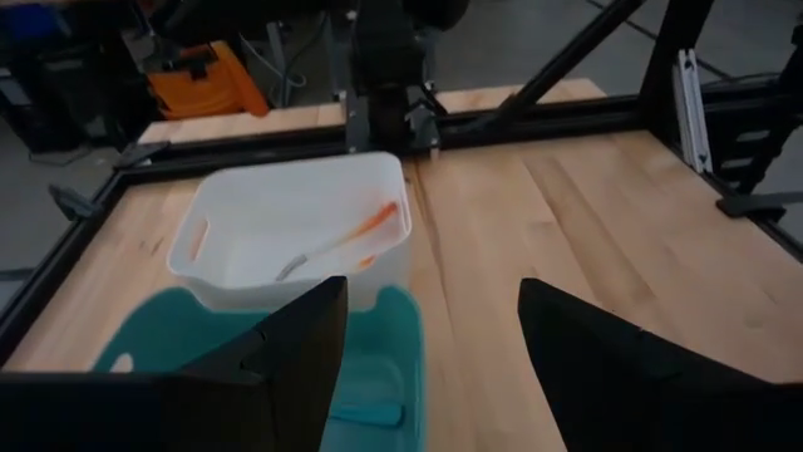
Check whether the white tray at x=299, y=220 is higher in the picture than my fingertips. yes
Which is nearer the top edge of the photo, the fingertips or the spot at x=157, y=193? the spot at x=157, y=193
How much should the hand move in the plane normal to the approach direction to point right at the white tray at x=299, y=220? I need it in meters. left 0.123 m, down 0.082 m
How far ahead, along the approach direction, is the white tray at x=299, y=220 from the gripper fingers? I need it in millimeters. 311 mm
